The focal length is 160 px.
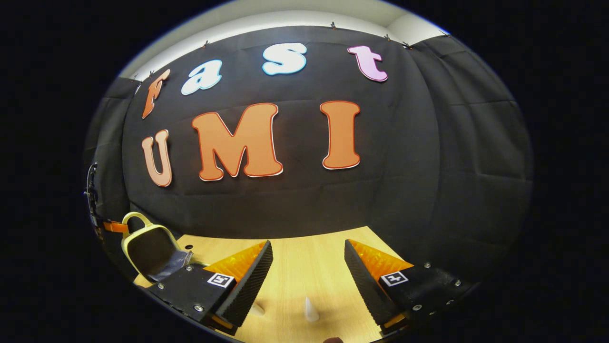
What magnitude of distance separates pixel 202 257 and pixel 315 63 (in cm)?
113.1

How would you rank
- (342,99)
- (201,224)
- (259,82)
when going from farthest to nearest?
(201,224) → (342,99) → (259,82)

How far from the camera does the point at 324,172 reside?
1.973 feet

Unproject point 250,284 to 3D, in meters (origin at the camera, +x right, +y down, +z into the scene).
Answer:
(-0.038, 0.086, 0.075)

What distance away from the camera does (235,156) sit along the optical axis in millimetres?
533

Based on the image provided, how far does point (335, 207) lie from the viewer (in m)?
0.659

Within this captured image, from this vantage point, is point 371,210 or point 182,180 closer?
point 182,180

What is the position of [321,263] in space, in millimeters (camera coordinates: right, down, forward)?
(65, 385, 498)

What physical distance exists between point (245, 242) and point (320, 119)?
74.2 cm

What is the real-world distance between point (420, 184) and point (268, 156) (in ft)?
2.287

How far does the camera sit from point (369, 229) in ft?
2.270

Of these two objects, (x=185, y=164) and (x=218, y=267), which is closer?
(x=218, y=267)

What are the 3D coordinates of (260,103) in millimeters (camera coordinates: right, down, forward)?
(-169, -314, 502)

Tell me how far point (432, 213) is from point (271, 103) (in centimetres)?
91.7

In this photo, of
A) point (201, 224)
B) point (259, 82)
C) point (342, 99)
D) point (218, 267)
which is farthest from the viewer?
point (201, 224)

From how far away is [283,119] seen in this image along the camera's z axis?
529 mm

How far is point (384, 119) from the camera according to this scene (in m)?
0.585

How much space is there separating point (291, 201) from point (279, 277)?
0.358m

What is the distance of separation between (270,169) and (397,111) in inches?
26.24

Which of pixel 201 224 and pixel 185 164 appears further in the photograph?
pixel 201 224

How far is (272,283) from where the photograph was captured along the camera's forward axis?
0.400m

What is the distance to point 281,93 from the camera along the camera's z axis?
0.504 m

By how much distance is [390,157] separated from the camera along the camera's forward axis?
63.3 centimetres
